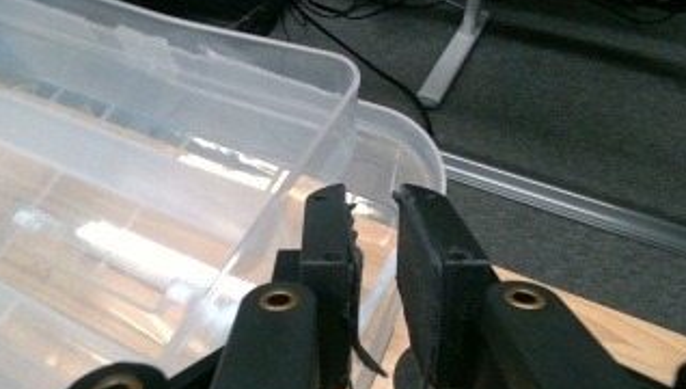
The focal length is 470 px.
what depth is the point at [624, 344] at Maybe 27 cm.
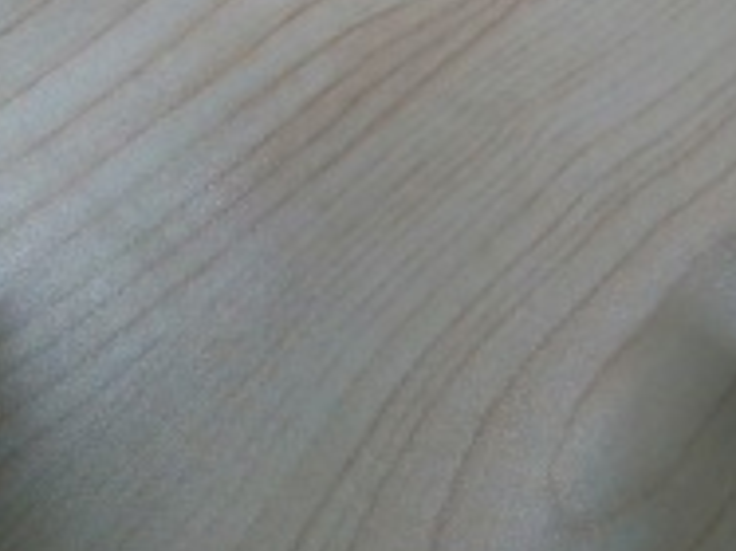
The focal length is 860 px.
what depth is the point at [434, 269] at Maybe 11 cm.
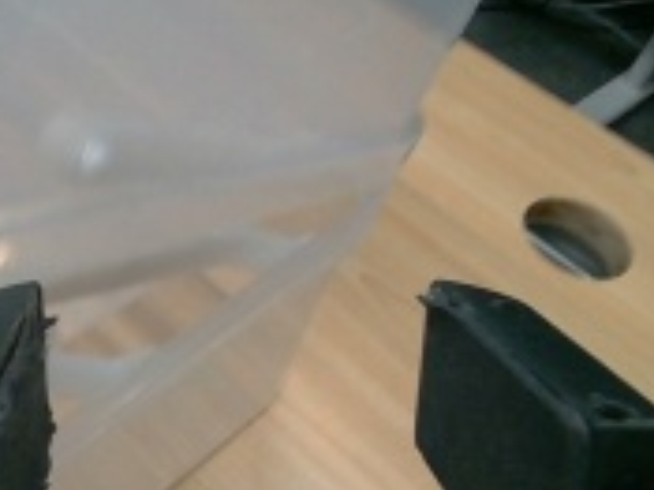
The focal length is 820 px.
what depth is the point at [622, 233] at Maybe 40 cm.
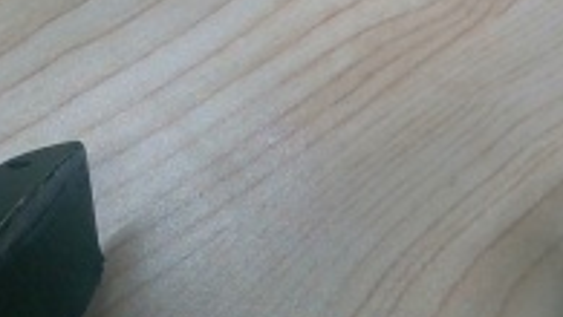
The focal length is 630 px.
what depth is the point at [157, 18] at Maybe 13 cm.
